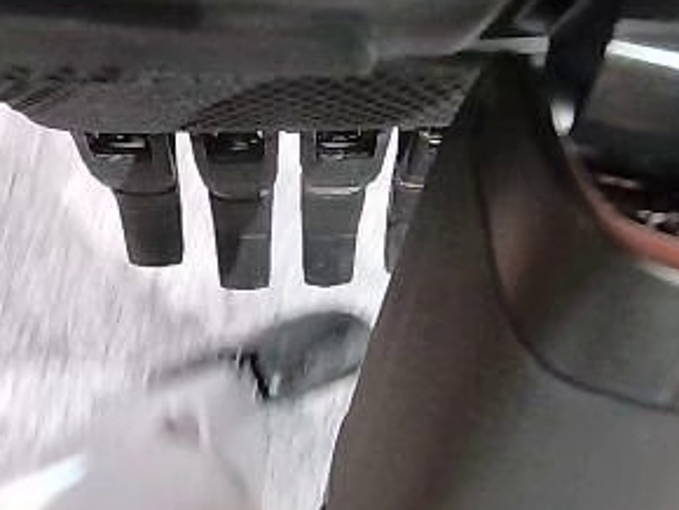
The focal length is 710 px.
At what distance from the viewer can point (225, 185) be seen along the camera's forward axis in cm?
15.9

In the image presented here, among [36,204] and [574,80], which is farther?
[36,204]

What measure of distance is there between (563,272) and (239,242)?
16.0cm

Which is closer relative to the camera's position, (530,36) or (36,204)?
(530,36)

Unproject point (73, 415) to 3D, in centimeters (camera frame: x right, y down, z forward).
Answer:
(-21.4, 13.0, 54.3)

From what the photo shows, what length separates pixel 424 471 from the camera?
0.07m

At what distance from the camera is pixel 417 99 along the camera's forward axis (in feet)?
0.30

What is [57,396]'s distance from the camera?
54.3 centimetres

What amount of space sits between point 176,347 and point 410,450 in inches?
20.00

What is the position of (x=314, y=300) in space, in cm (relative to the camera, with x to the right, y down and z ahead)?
(-2.1, 3.9, 57.1)

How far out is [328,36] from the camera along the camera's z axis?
63 millimetres

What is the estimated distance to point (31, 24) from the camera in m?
0.06

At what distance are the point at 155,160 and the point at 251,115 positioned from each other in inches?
1.79

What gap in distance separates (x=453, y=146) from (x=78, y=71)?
3.9 centimetres

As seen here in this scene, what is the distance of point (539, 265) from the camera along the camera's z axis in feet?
0.18

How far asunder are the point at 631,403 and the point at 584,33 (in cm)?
2.9

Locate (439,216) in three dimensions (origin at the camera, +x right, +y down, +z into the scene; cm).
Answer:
(0.9, -0.3, 6.5)

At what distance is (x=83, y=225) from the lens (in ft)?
1.83

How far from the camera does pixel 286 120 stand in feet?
0.32

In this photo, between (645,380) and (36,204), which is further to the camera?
(36,204)

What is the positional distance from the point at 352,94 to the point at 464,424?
45 mm
